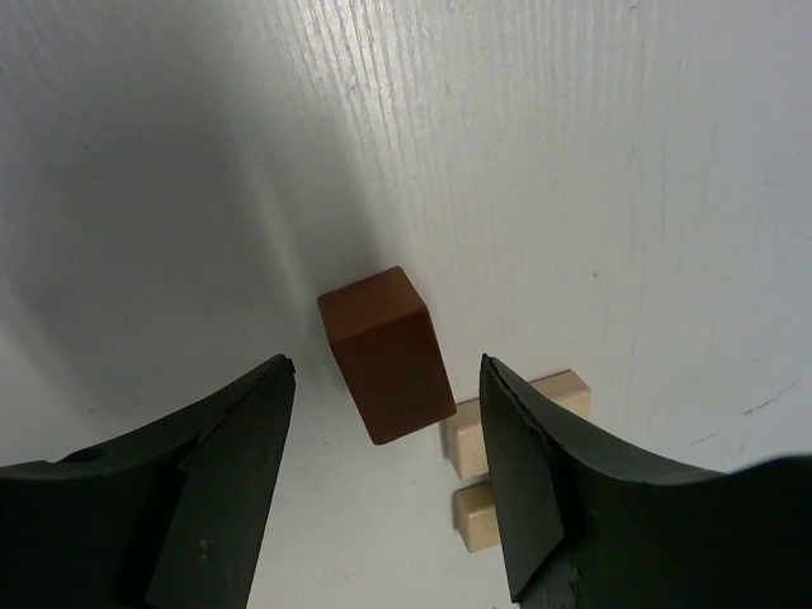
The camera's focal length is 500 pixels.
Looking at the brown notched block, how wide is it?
2.8 centimeters

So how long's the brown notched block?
It's about 5.2 centimeters long.

